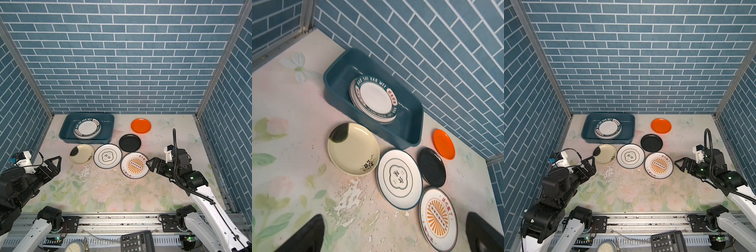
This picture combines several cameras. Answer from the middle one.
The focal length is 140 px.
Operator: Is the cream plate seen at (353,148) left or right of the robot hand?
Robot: left
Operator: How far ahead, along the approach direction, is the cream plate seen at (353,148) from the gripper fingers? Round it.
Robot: 0.30 metres
